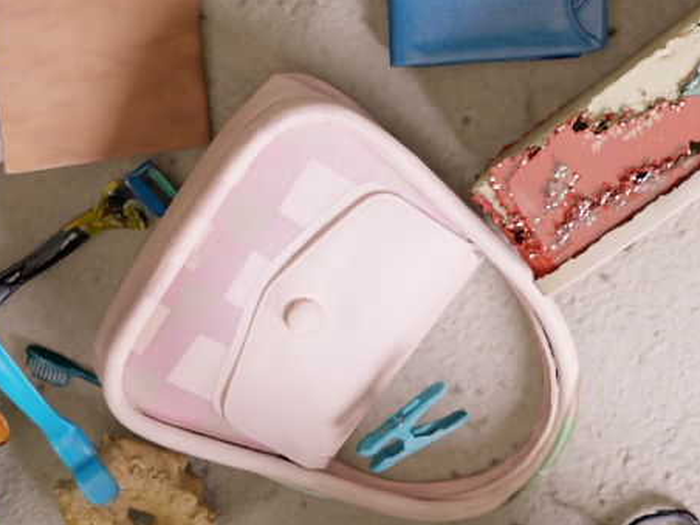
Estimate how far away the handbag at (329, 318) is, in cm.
71.9
